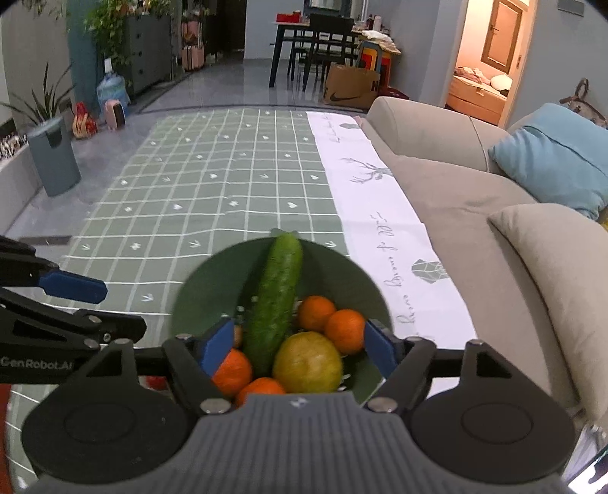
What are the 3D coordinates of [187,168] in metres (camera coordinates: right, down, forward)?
(-0.233, -0.181, 0.538)

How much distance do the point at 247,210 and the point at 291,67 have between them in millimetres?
3380

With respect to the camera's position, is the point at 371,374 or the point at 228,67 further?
the point at 228,67

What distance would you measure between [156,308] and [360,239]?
12.03 inches

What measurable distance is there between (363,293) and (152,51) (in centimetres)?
343.7

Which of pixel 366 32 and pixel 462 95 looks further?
pixel 462 95

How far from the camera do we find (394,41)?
2.102m

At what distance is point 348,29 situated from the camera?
6.716 ft

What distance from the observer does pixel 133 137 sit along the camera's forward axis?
62.89 inches

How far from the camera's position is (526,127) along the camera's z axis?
0.661 m

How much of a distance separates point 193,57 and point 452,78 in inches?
136.53

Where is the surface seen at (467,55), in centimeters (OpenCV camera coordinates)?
(252.0, -302.2, 290.9)

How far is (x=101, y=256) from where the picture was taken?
358 mm

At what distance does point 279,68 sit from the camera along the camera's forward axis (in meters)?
3.297

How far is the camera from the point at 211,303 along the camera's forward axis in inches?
11.28

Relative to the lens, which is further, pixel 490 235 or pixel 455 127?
pixel 455 127

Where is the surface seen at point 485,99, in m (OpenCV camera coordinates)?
(2.113, -1.791, 2.368)

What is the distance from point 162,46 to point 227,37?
2.127m

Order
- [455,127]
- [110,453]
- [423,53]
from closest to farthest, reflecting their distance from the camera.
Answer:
[110,453]
[455,127]
[423,53]

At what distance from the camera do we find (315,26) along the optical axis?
79.87 inches

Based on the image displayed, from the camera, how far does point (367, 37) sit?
1.957 metres

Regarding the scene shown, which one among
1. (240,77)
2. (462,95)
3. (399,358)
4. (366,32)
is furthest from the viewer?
(240,77)

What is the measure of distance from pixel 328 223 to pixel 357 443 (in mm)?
414
